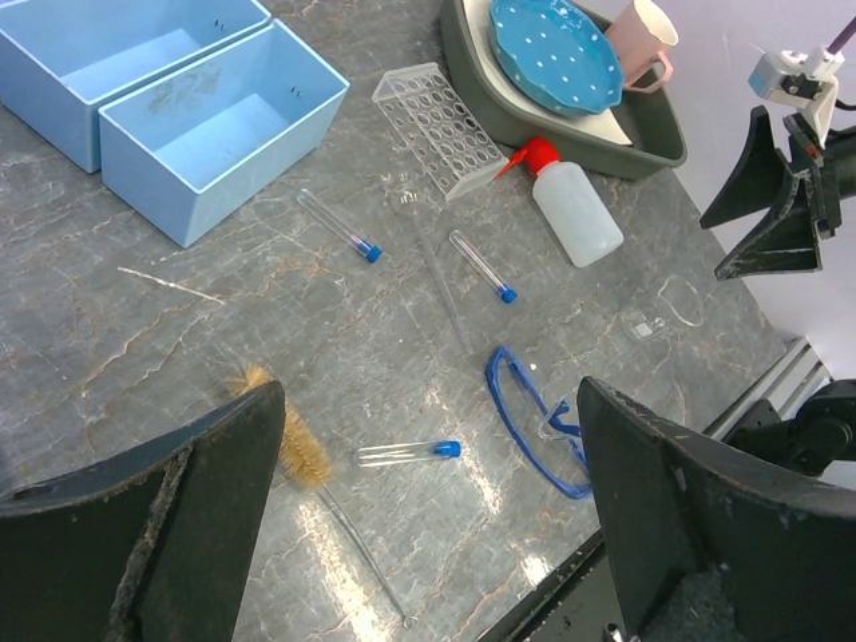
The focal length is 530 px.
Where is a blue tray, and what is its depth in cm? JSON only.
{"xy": [206, 134], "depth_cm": 41.2}
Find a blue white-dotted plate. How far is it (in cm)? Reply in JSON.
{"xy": [551, 50], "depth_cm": 64.5}
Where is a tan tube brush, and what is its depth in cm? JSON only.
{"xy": [304, 458], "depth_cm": 33.7}
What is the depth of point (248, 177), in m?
0.367
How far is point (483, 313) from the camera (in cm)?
48.6
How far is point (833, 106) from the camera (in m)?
0.405
